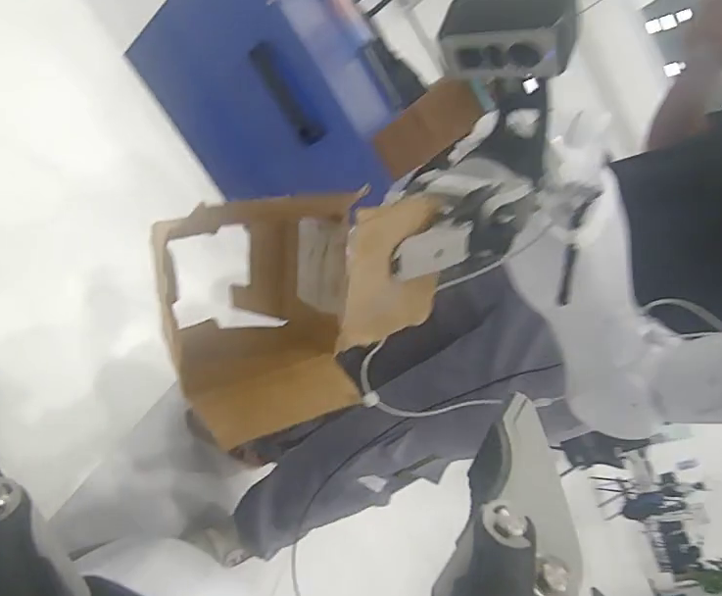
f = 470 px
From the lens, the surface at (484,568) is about 7.7 cm away.
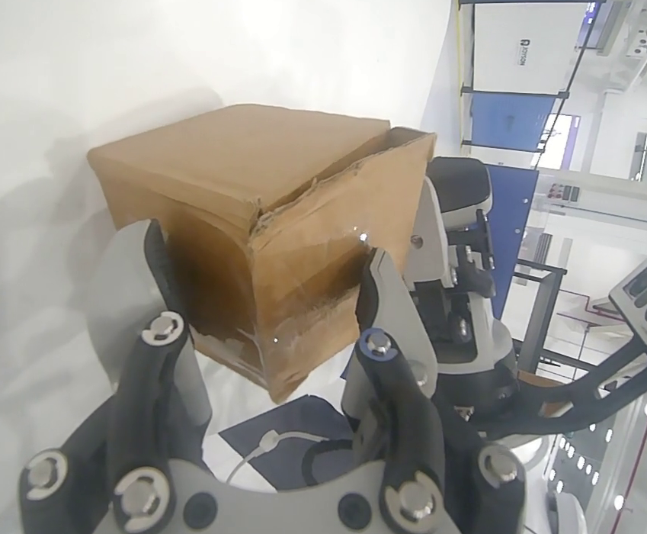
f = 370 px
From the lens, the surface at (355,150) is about 12.2 cm away.
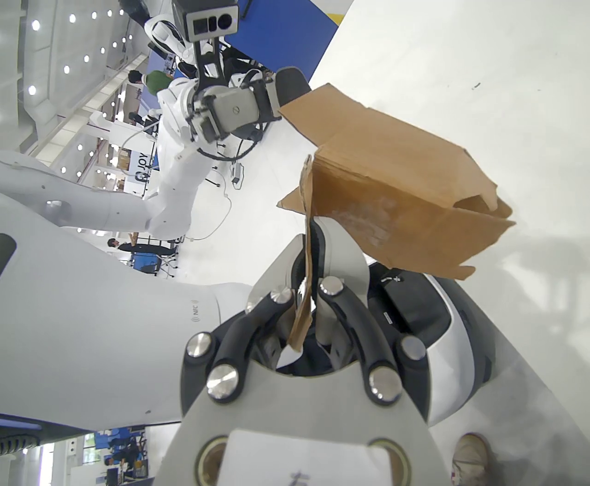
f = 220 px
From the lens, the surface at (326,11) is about 199.6 cm away.
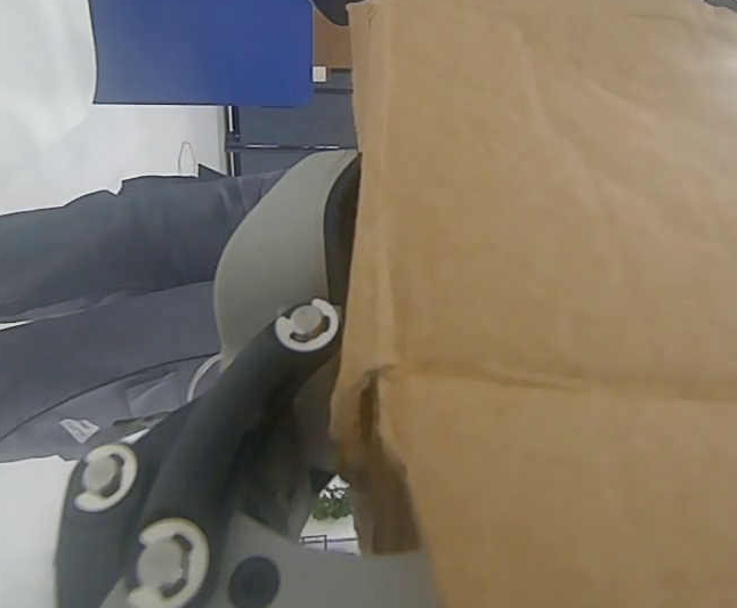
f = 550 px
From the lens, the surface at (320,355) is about 8.1 cm away.
